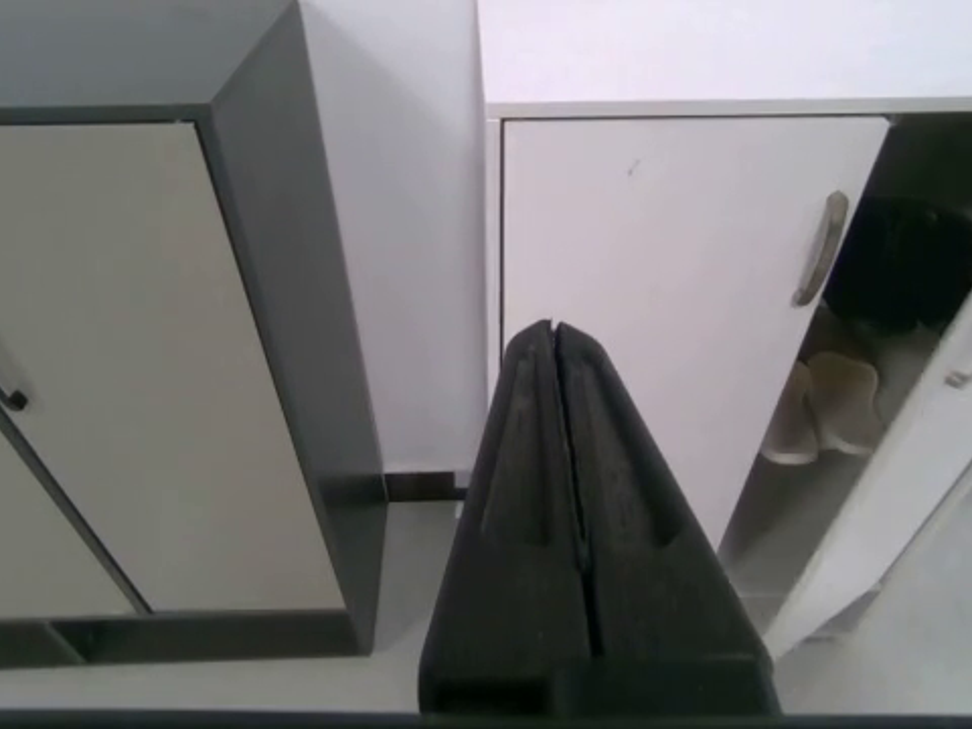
<question>Of left or right, which half of the picture contains the white slipper?</question>
<answer>Right</answer>
<question>Starting at the black handle in the picture, which horizontal direction leads toward the white slipper, right or left?</question>
<answer>Right</answer>
<question>Suppose the black handle gets bumped rightward in the photo. Does that move it toward the centre?</question>
<answer>Yes</answer>
